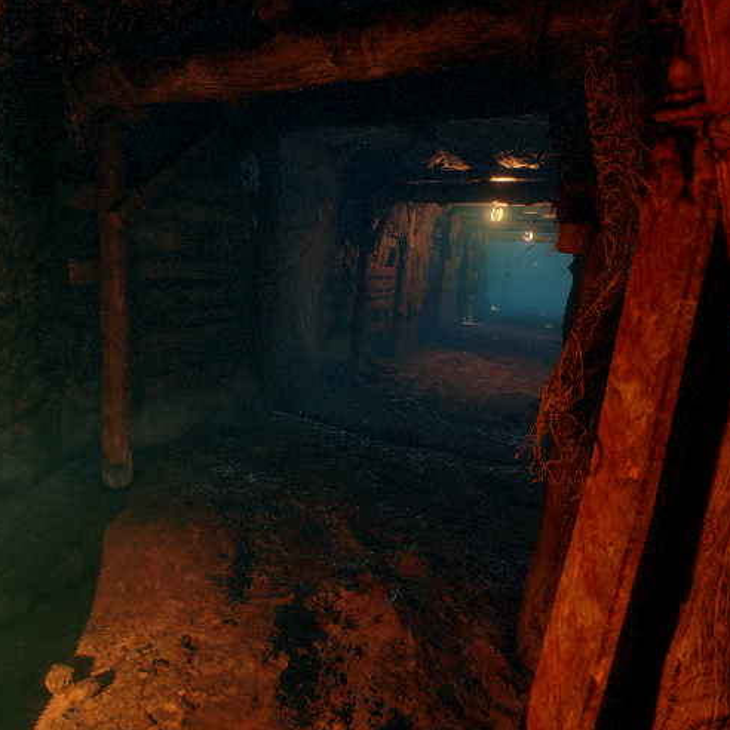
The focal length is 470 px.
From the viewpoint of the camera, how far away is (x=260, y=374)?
22.9 feet

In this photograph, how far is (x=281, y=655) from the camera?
10.3ft

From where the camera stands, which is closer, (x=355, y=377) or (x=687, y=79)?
(x=687, y=79)

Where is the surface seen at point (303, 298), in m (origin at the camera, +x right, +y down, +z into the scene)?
(-1.13, -1.20, 8.41)

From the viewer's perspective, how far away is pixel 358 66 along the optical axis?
2.84 m

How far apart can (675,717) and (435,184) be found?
28.1ft

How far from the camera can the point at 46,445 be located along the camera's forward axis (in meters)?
4.84

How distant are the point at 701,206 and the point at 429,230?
1237cm

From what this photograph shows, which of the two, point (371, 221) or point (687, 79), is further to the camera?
point (371, 221)

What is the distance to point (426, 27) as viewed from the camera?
2.59 meters

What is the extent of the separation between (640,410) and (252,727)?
2717 mm

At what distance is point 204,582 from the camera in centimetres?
367

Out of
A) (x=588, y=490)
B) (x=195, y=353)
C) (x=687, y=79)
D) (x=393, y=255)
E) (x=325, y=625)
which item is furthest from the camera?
(x=393, y=255)

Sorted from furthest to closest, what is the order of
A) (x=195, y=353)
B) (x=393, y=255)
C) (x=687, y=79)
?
(x=393, y=255) > (x=195, y=353) > (x=687, y=79)

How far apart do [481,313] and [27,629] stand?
23.5 meters

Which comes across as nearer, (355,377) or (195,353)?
(195,353)

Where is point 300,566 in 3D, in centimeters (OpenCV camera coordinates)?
(-56, 168, 399)

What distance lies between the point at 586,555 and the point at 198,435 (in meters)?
5.76

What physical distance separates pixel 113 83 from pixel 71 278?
5.67ft

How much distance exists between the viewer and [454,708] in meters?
2.91

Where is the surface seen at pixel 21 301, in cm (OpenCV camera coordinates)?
(-317, -59, 409)

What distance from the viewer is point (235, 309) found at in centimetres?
650

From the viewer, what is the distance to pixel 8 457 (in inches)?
177
